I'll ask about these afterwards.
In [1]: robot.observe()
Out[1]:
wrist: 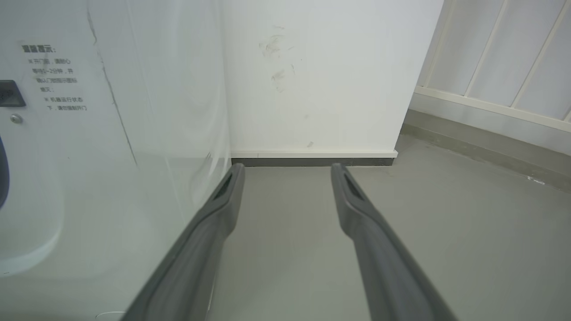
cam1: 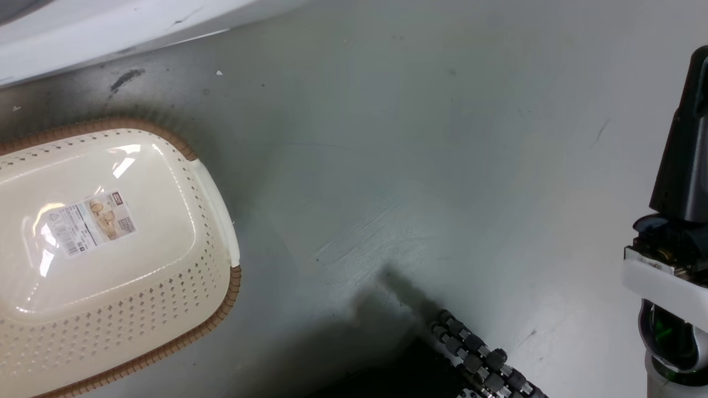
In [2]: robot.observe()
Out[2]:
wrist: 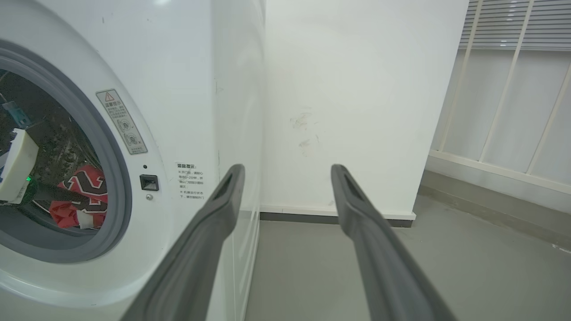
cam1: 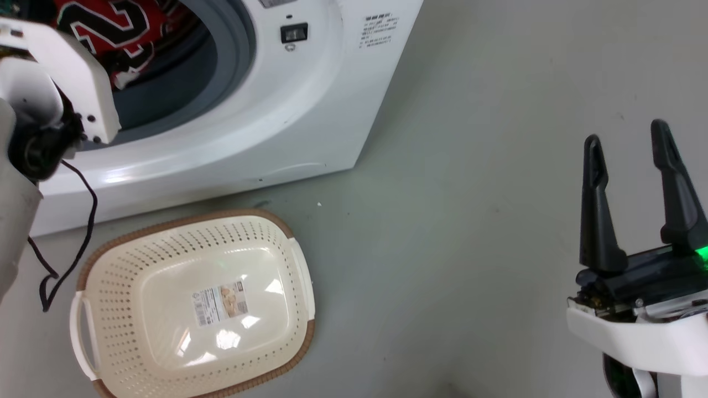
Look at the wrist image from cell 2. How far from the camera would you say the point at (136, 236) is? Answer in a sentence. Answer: I'd say 12.9 in.
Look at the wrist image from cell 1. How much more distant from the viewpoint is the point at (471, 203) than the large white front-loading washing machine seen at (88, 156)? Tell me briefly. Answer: 25.1 in more distance.
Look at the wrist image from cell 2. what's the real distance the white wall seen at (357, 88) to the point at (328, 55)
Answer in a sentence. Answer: It's about 6.5 in.
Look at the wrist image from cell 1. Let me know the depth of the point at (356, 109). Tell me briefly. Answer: About 33.4 in.
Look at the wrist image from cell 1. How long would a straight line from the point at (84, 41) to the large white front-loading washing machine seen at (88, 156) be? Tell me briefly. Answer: 3.7 in
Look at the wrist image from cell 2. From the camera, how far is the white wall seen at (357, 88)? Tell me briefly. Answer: Somewhere near 32.6 in.
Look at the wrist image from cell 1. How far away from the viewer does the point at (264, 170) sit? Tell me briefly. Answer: Approximately 36.5 in.
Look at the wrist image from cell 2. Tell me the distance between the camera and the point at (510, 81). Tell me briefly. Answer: Depth: 44.7 in.
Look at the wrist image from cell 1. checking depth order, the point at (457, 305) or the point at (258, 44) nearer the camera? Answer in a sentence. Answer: The point at (457, 305) is nearer.
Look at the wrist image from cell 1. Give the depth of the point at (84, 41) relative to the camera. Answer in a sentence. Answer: The depth is 5.5 in.
